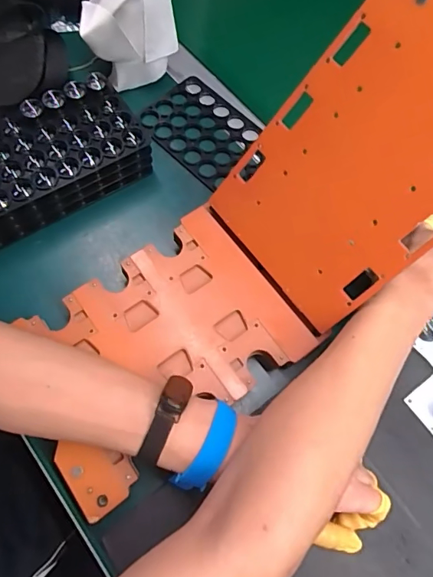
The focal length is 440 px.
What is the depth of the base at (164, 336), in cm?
38.3
